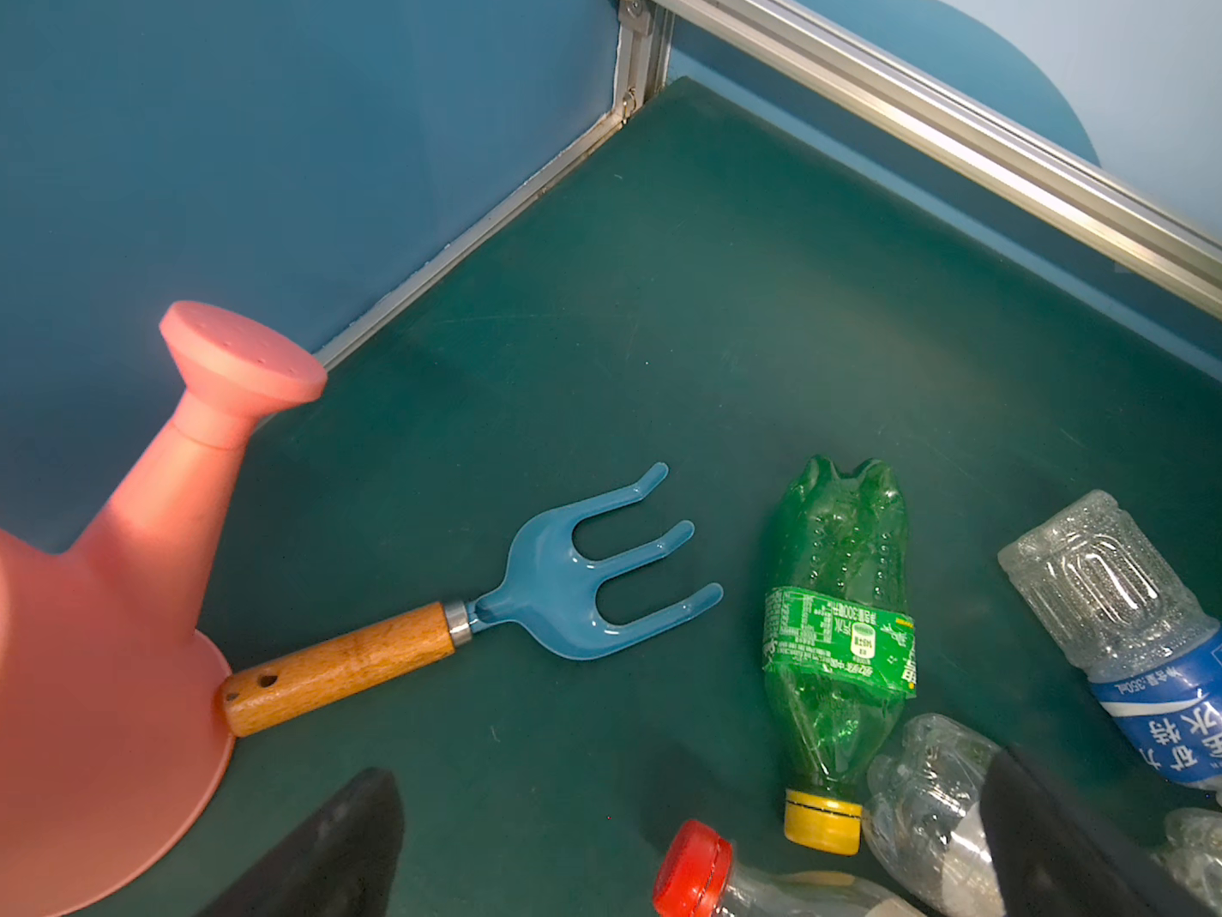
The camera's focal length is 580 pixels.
Query: The green bottle near (839, 640): how wide?
Result: 2.6 inches
Query: I want to know how far the pink watering can is from the camera.
Result: 5.6 inches
